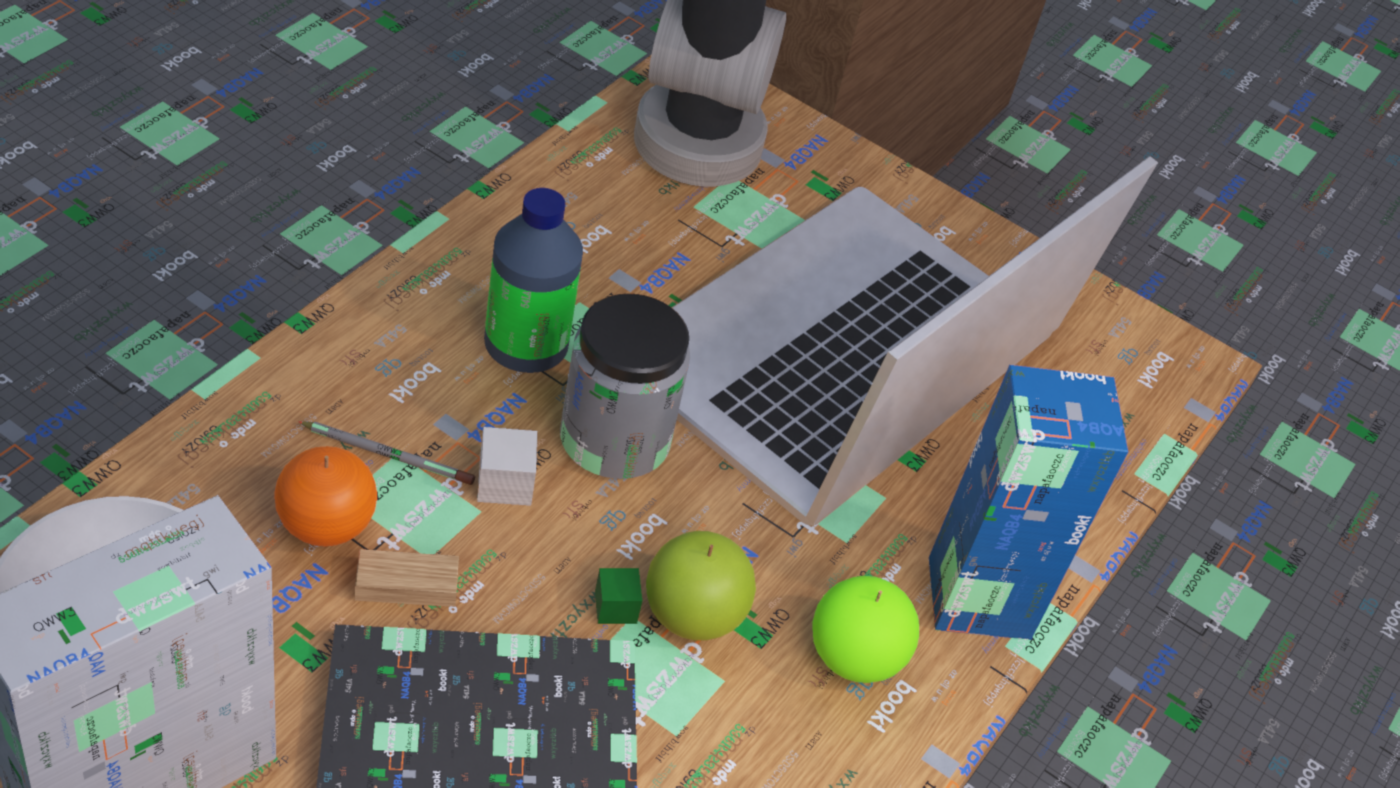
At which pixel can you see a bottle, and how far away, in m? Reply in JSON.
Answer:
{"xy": [533, 285], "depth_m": 1.305}

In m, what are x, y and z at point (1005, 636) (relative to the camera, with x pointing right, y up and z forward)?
(0.214, -0.170, 1.277)

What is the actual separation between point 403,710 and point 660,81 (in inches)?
23.40

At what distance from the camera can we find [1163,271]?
270.4 cm

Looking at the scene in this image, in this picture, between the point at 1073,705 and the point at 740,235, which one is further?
the point at 1073,705

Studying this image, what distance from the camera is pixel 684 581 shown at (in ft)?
3.905

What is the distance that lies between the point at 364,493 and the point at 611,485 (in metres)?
0.189

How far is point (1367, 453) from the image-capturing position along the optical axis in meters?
2.516

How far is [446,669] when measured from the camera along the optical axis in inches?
46.15

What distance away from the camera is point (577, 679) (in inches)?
46.57

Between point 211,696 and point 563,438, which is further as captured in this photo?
point 563,438

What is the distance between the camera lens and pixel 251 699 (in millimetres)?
1060

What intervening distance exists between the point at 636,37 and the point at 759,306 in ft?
5.008

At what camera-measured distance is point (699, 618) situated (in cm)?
119.2

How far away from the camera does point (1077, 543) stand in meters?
1.197

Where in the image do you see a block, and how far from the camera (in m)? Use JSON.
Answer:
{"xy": [507, 466], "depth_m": 1.261}

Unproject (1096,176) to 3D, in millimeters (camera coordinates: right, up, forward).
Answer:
(616, 338, 2830)

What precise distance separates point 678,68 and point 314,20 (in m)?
1.459

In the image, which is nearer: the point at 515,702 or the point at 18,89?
the point at 515,702
